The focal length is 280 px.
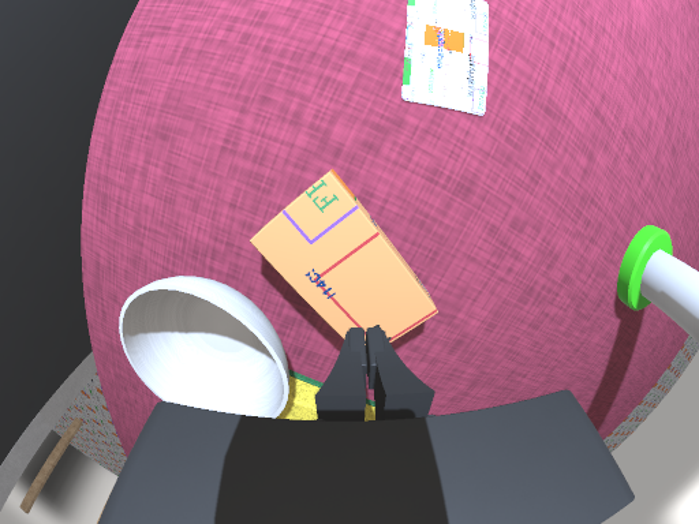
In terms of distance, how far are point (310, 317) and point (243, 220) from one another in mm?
83

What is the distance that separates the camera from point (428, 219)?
0.174m

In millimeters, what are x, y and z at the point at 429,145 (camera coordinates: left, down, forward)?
(-48, -70, 156)

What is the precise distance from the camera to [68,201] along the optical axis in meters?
0.348

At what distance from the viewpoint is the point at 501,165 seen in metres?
0.159

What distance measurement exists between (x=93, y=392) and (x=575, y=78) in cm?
263.2

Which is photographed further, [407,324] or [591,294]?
[591,294]

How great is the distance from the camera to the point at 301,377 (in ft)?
0.721

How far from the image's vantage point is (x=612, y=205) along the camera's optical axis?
165 mm

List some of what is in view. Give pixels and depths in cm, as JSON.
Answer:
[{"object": "bowl", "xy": [205, 347], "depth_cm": 21.0}, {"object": "card", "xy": [447, 53], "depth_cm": 13.2}, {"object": "box", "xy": [344, 262], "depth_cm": 15.6}]

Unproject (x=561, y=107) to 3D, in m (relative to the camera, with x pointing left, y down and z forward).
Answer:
(-0.150, -0.109, 0.140)

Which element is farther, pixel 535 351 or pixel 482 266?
pixel 535 351

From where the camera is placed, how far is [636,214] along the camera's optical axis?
0.548ft

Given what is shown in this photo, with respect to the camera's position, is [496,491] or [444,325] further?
[444,325]

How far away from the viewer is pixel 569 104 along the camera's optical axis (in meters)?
0.138

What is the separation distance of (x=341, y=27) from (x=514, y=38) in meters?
0.114

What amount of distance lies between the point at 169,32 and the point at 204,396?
0.913 ft

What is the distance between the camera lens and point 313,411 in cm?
19.9
